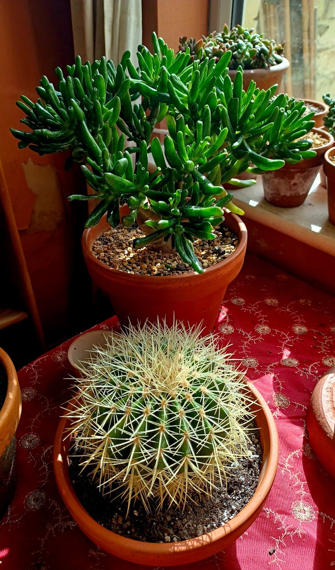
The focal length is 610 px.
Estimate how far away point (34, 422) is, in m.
0.94
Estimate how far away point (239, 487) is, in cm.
75.6
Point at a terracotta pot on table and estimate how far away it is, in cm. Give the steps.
Pixel: (181, 547)
Edge pixels: (79, 525), (272, 482)
Span in the image = sqrt((272 - 79)^2 + (525 - 482)^2) = 198 px
True span: about 22.9 cm
Distance = focal length * true span / span in the image = 610 * 22.9 / 198 = 70.6 cm
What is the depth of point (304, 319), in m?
1.14
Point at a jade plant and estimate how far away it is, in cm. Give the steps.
Pixel: (189, 145)
Edge pixels: (13, 128), (304, 151)
Span in the image = sqrt((304 - 13)^2 + (151 - 128)^2) = 292 px
True span: about 39.4 cm
Distance = focal length * true span / span in the image = 610 * 39.4 / 292 = 82.3 cm
